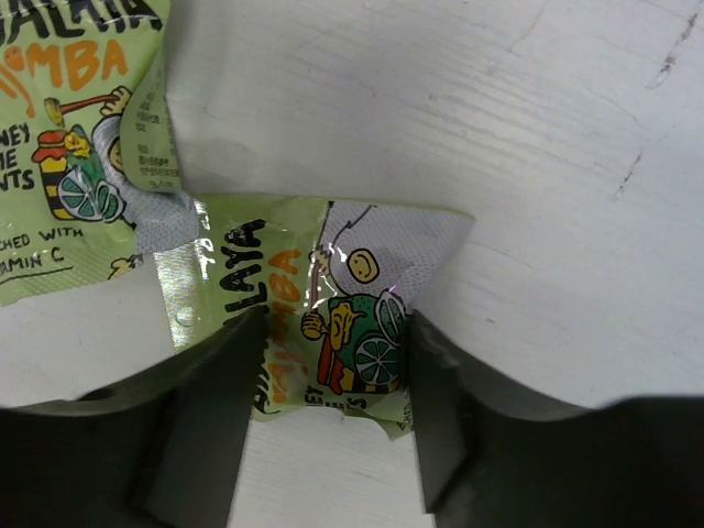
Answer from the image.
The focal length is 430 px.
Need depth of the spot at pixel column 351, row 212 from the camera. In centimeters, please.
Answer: 12.5 cm or so.
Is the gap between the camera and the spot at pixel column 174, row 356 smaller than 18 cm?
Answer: Yes.
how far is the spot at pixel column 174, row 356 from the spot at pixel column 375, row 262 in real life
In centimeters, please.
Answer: Straight line: 6.0 cm.
